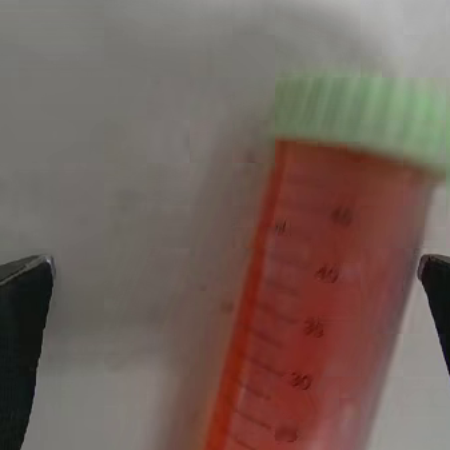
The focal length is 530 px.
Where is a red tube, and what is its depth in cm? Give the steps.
Position in the image: (310, 349)
Edge pixels: (238, 302), (396, 335)
Size in pixels = sqrt((396 - 238)^2 + (335 - 302)^2) = 161 px
Actual size ≈ 3.0 cm
Depth = focal length * actual size / size in pixels = 530 * 3.0 / 161 = 9.9 cm
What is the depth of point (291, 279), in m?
0.09
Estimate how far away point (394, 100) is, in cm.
8.5
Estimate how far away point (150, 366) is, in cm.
10.9
